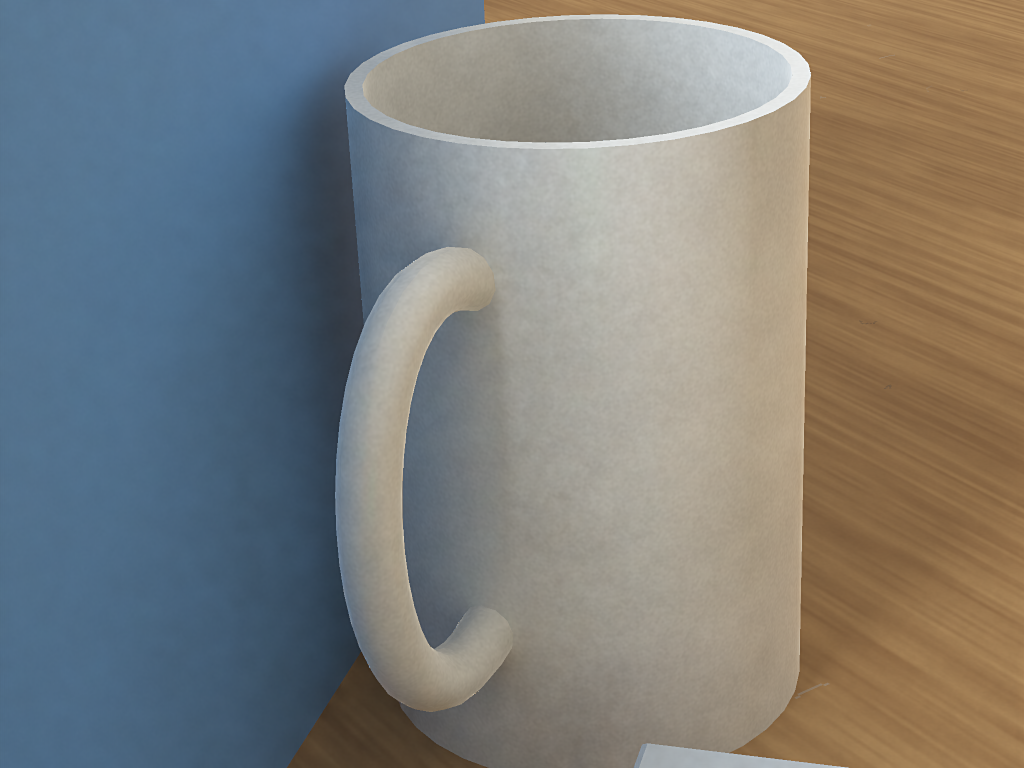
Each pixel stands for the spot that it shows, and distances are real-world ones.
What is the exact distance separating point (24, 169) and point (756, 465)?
137 mm

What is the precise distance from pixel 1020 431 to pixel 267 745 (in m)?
0.203

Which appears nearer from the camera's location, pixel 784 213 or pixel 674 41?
pixel 784 213

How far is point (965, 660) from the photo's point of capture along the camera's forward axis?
37.9 centimetres

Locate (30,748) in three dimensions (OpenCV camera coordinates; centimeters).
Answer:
(-6.4, 4.8, 26.7)

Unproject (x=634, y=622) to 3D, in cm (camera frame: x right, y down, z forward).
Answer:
(2.0, 4.0, 33.7)

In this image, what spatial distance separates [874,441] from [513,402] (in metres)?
0.164

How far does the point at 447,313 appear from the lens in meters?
0.303

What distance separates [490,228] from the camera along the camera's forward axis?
12.19 inches

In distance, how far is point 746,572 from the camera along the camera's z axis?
0.343m

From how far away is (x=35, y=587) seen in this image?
0.869 feet

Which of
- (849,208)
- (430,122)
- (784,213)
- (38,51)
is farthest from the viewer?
(849,208)

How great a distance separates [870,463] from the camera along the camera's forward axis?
0.453m

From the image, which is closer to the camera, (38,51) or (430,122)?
(38,51)

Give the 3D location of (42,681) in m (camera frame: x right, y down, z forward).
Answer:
(-0.062, 0.040, 0.269)

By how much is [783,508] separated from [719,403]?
0.032 meters

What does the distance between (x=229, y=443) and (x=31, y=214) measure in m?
0.075

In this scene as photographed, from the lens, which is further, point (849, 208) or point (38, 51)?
point (849, 208)

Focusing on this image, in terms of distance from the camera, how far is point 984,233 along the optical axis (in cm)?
57.8

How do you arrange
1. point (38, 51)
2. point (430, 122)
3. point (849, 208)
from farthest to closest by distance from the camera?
1. point (849, 208)
2. point (430, 122)
3. point (38, 51)

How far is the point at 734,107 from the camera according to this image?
361 mm

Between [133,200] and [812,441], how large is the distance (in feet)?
0.726

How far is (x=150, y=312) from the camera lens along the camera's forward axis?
0.955 feet
